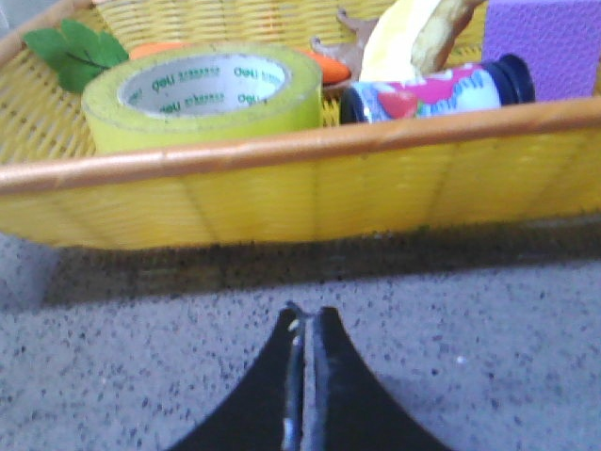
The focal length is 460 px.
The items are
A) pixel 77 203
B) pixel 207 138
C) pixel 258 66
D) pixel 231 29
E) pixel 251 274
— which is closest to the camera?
pixel 77 203

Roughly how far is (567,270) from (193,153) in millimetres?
164

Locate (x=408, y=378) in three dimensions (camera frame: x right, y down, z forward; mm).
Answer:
(38, 55, 166)

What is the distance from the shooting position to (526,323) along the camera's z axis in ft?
0.59

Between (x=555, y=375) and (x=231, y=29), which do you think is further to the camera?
(x=231, y=29)

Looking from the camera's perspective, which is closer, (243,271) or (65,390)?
(65,390)

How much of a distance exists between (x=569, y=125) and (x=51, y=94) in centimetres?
27.2

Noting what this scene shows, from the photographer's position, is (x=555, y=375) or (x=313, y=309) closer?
(x=555, y=375)

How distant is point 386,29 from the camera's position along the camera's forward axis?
0.29 metres

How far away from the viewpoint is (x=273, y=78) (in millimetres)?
241

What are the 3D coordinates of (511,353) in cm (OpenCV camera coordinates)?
(7.7, 4.7, 17.0)

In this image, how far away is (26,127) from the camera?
24.3 cm

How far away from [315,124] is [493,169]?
0.09 metres

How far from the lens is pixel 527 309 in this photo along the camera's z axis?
18.5 centimetres

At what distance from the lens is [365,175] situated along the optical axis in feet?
0.51

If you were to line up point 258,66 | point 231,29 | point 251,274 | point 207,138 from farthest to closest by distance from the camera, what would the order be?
point 231,29 → point 258,66 → point 251,274 → point 207,138

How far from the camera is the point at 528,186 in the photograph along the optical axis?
16.9 centimetres

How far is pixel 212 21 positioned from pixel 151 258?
22.5 centimetres

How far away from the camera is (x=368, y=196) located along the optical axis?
0.554 feet

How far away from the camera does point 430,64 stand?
271 millimetres

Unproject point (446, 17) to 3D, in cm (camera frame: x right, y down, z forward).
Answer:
(8.5, -12.2, 26.9)

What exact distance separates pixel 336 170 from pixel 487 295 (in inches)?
3.55

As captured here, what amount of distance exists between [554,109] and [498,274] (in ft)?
0.28
